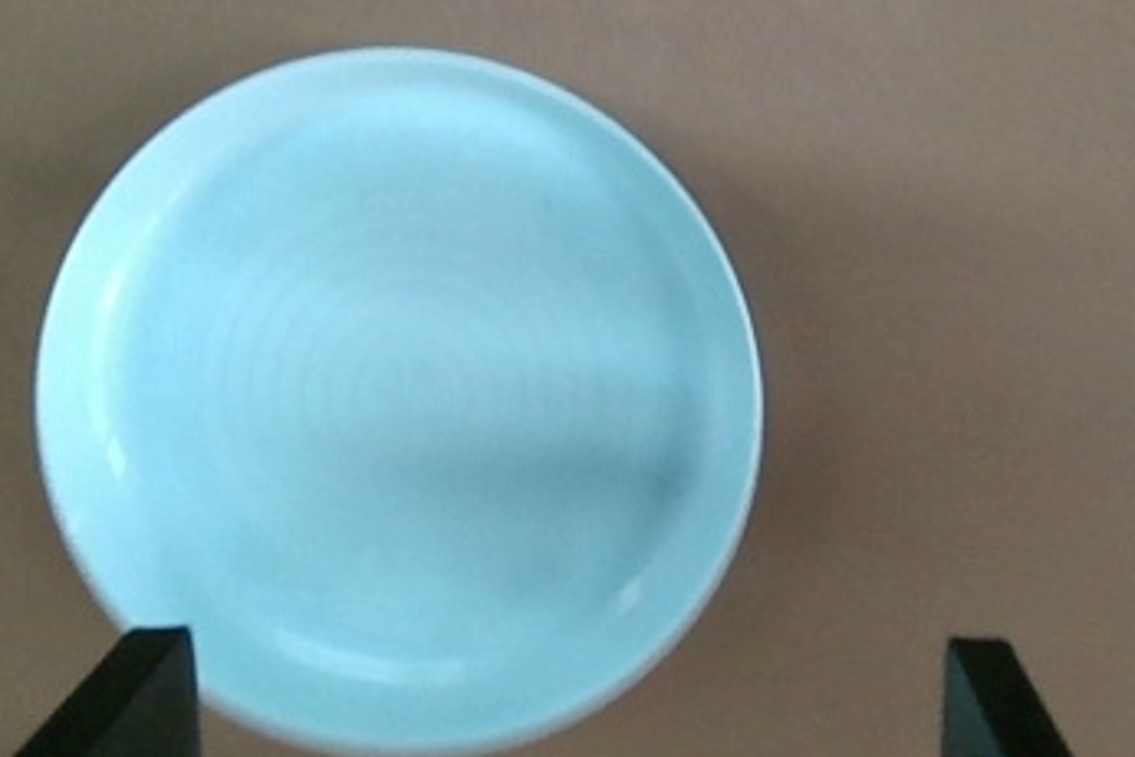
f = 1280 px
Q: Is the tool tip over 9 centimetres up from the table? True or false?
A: true
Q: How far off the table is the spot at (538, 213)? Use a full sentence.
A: The spot at (538, 213) is 0.0 centimetres above the table.
